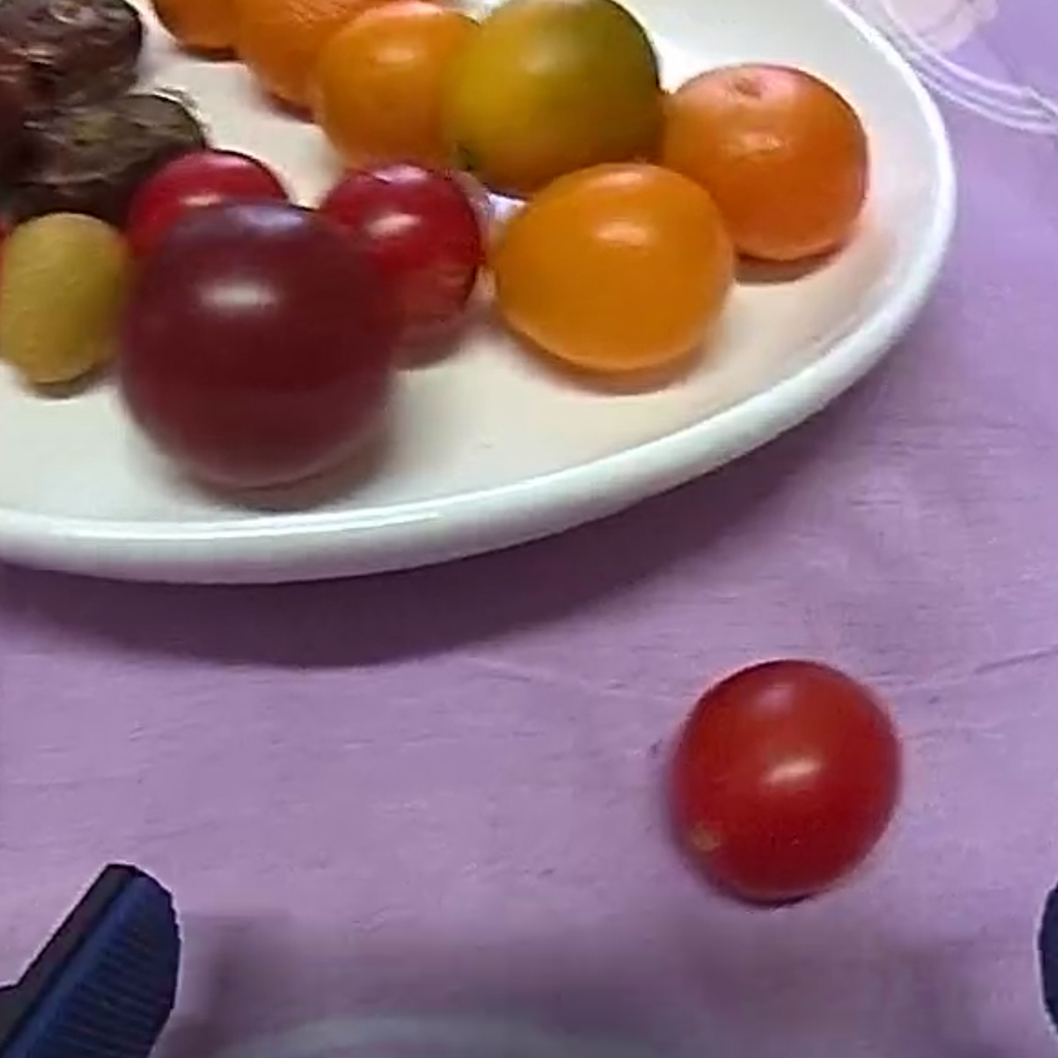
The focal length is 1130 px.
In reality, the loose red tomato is 29 mm wide.
